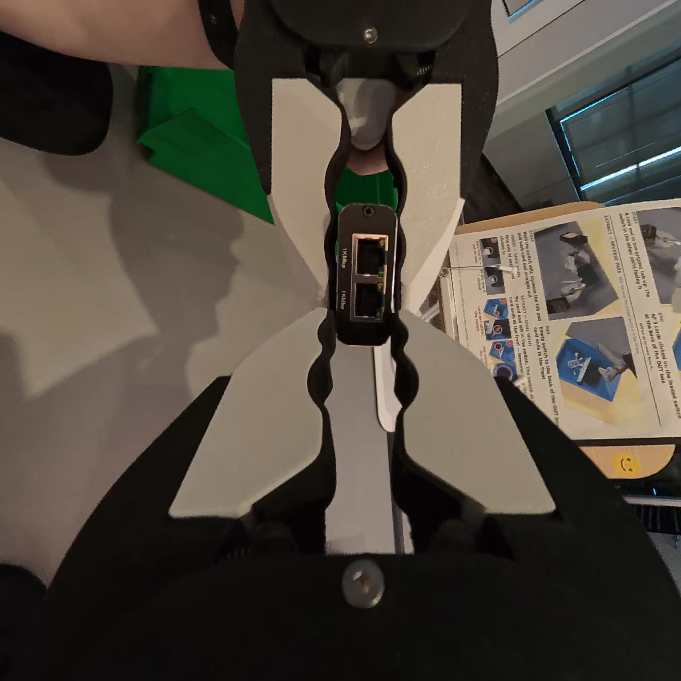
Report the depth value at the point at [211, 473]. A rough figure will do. approx. 7 cm
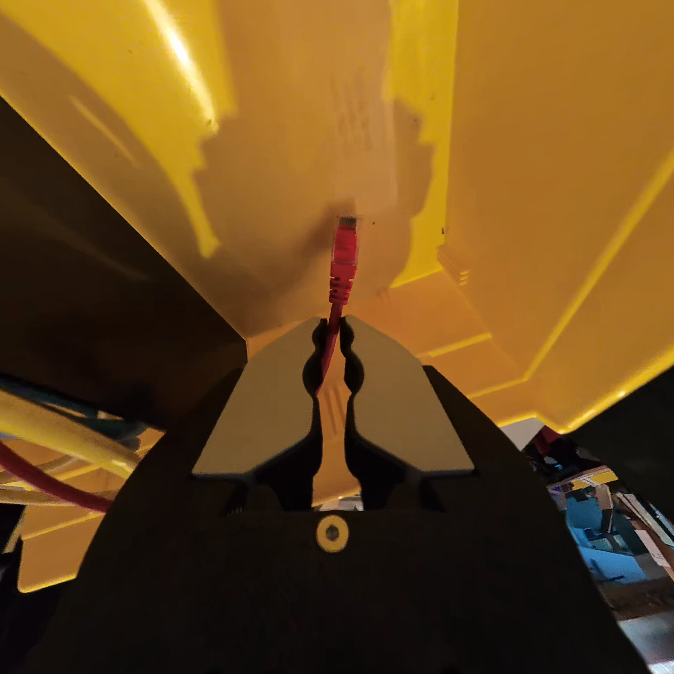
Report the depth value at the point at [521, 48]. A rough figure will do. approx. 7 cm
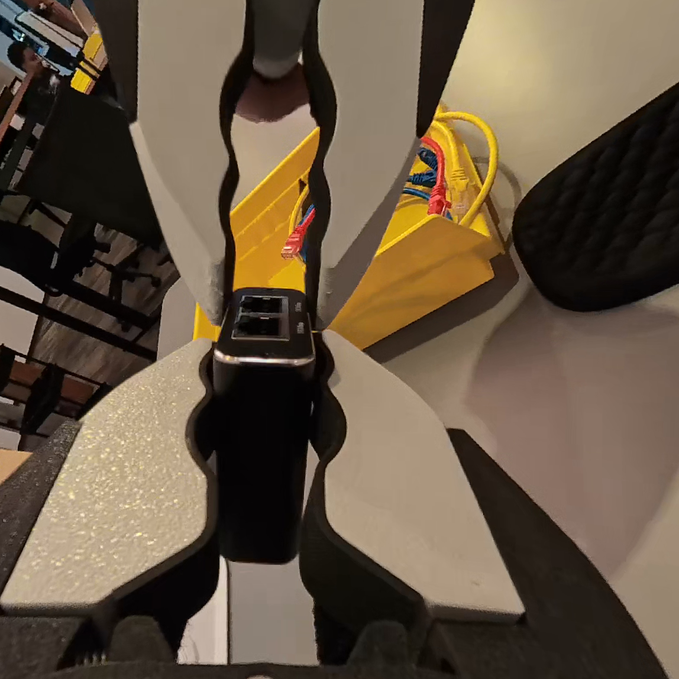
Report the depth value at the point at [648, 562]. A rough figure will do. approx. 27 cm
